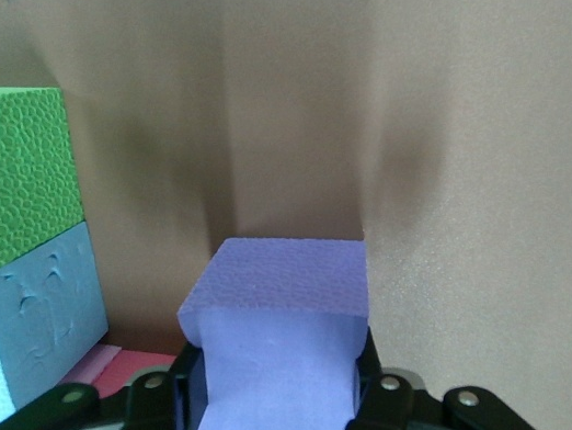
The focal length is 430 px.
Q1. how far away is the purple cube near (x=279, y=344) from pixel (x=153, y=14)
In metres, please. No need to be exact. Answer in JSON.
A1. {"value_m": 0.13}

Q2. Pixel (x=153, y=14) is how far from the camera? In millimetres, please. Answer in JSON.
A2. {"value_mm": 164}

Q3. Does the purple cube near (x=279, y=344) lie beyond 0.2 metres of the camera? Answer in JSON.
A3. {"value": false}

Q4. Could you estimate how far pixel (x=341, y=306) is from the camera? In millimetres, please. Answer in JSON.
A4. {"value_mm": 128}

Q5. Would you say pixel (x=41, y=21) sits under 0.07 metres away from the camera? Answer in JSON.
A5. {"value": false}

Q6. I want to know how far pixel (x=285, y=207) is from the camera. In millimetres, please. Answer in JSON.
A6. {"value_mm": 182}

